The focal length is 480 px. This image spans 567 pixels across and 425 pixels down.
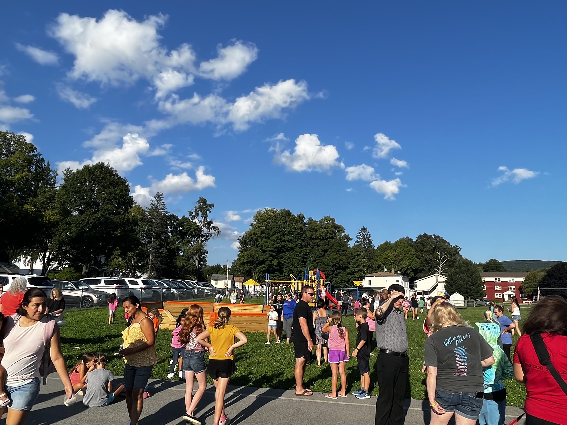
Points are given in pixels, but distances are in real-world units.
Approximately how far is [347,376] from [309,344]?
7.69 ft

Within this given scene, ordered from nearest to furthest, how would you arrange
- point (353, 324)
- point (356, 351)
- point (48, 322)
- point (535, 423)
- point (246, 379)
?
point (535, 423) → point (48, 322) → point (356, 351) → point (246, 379) → point (353, 324)

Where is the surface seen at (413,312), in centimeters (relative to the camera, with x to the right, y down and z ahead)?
(874, 685, 3254)

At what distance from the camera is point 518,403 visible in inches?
356

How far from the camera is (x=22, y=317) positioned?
15.8ft

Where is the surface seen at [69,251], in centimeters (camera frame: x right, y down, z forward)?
(-2066, 383, 4575)

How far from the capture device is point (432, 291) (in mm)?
73910

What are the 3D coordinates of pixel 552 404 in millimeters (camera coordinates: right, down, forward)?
(2057, 1483, 3688)

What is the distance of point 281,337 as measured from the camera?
18744 mm

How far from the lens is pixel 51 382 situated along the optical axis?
9.24m

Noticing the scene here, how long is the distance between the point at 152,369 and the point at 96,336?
9.14 metres

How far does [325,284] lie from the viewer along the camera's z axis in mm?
42295

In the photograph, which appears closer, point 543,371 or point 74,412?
point 543,371

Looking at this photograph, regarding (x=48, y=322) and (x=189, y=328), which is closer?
(x=48, y=322)

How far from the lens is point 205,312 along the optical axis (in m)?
16.9

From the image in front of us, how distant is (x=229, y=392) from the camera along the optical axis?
9235mm

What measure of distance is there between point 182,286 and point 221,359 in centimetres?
4032

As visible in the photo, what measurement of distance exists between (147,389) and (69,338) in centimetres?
678

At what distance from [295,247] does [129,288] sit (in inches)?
1442

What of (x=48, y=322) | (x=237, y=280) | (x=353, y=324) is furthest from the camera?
(x=237, y=280)

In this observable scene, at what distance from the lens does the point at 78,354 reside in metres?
12.0

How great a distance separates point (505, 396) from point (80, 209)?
1715 inches

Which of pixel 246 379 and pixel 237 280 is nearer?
pixel 246 379
